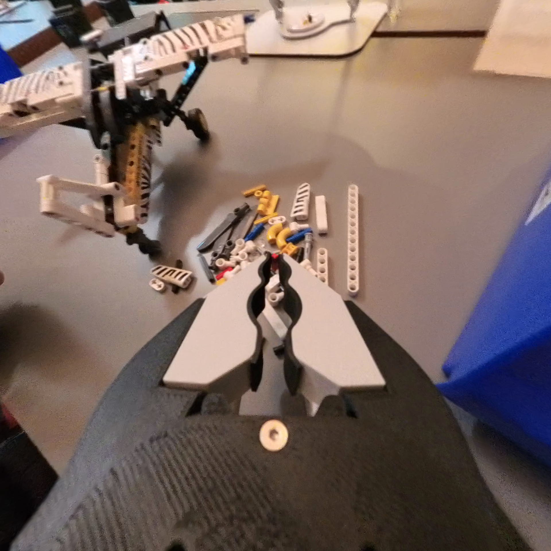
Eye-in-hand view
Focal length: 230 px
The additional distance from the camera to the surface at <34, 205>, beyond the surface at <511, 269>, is 16.6 cm.
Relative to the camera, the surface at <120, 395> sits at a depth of 6.1 cm.
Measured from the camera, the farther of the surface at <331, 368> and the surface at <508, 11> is the surface at <508, 11>.
